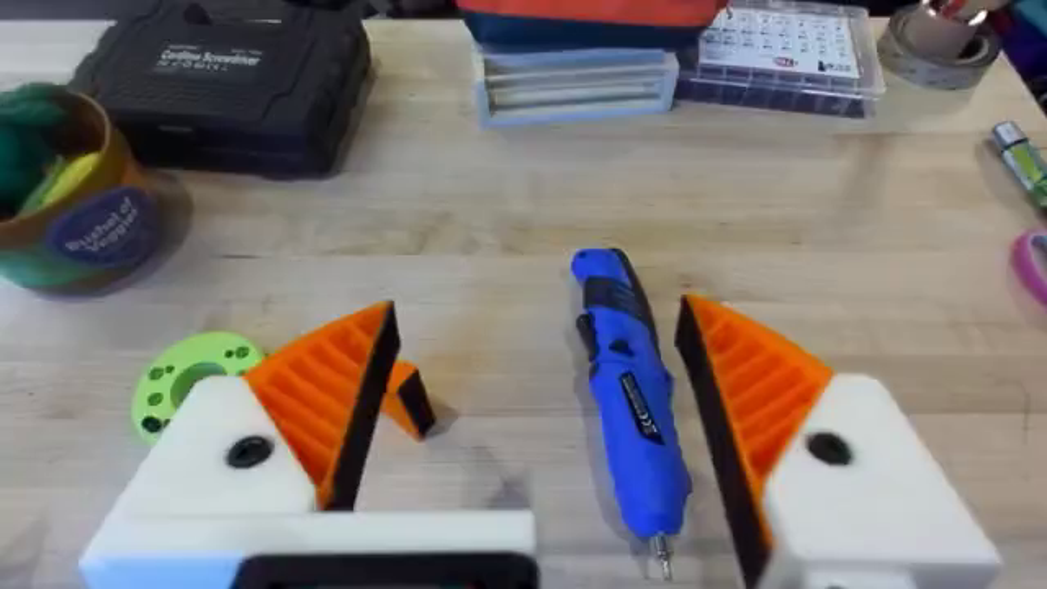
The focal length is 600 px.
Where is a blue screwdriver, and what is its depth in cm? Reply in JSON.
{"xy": [630, 378], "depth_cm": 38.5}
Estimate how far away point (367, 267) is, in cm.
48.1
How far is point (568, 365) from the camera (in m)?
0.437
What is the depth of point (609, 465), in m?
0.373
